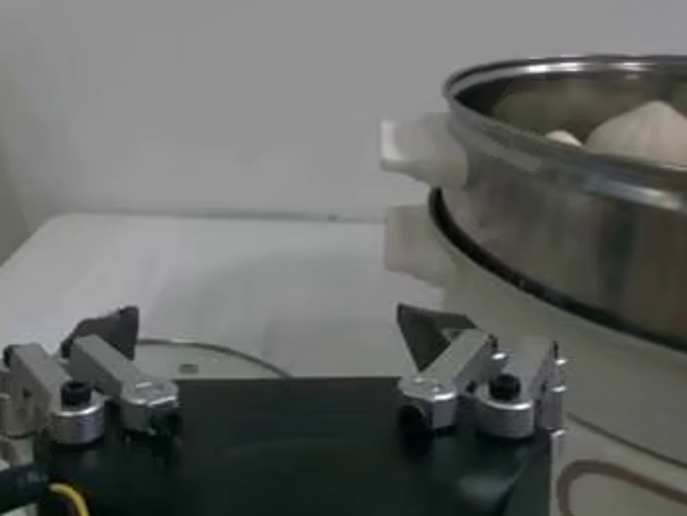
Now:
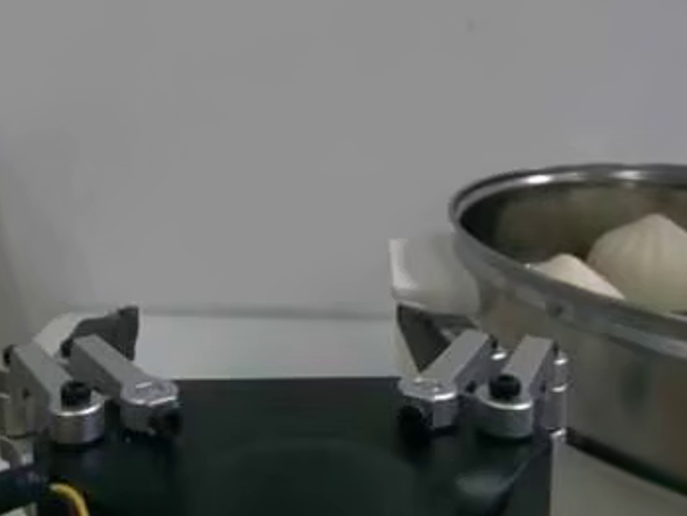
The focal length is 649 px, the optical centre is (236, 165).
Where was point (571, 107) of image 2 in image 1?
[580, 8]
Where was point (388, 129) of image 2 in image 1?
[390, 28]
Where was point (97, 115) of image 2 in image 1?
[93, 11]
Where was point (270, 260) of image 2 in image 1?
[267, 163]
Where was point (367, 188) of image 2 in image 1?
[366, 90]
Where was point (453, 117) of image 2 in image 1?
[458, 17]
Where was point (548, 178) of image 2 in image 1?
[549, 67]
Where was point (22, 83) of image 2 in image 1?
out of view
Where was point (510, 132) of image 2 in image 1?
[515, 34]
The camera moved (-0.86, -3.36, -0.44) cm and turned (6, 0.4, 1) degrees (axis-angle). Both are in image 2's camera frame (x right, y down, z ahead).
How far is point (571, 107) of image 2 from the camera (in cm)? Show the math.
Match in image 1: (580, 8)
Lens distortion: small
Without the rotation = (580, 8) rotated by (-6, -0.4, -1) degrees = (565, 73)
Shift in y = 73 - 107 = -34 px
Pixels from centre = 73 - 165 = -92 px
Depth = (focal length · move down - pixels from centre · move ahead) / shift = (649 · (-3.36) - (-92) · (-0.44)) / (-34) = (-2180.64 - 40.48) / (-34) = -2221.12 / (-34) = 65.3 cm
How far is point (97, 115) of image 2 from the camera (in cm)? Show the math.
Match in image 1: (93, 11)
Lens distortion: small
Without the rotation = (93, 11) rotated by (-6, -0.4, -1) degrees = (89, 84)
Shift in y = 84 - 115 = -31 px
Pixels from centre = 84 - 165 = -81 px
Depth = (focal length · move down - pixels from centre · move ahead) / shift = (649 · (-3.36) - (-81) · (-0.44)) / (-31) = (-2180.64 - 35.64) / (-31) = -2216.28 / (-31) = 71.5 cm
